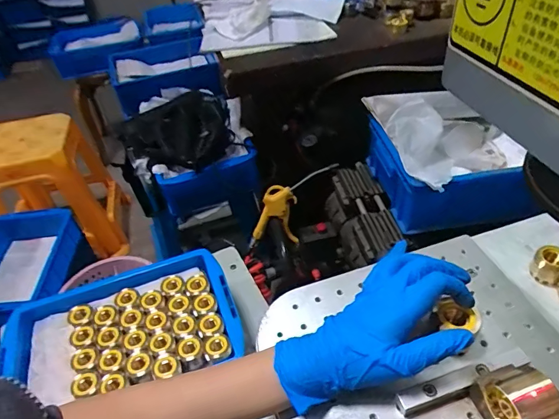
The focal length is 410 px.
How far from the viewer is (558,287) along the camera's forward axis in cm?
41.3

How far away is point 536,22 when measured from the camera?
0.384 feet

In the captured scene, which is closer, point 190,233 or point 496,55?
point 496,55

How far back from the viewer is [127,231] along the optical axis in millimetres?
1752

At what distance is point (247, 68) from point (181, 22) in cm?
117.8

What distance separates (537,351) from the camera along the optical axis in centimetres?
36.4

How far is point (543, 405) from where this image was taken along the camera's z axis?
11.20 inches

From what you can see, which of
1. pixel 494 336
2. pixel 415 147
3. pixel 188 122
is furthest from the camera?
pixel 188 122

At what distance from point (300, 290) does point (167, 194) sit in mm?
619

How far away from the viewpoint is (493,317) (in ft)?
1.284

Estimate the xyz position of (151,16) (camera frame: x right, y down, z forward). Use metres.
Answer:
(-0.637, -0.959, 2.034)

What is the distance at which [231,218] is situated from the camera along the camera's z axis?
1615 mm

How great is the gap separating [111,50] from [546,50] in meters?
1.564

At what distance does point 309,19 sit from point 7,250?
3.617 ft

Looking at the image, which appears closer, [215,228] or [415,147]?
[415,147]

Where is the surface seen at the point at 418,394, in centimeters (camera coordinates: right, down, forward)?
(11.5, 15.3, 33.2)

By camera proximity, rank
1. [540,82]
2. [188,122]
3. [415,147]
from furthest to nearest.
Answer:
[188,122] → [415,147] → [540,82]

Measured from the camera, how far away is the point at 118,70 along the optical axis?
5.096 ft

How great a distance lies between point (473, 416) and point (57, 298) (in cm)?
65.0

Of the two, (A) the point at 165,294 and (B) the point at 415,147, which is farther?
(B) the point at 415,147

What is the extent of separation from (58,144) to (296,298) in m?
1.061

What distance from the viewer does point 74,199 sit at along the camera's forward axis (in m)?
1.352

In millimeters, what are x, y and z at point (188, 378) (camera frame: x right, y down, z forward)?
(-79, 146, 346)
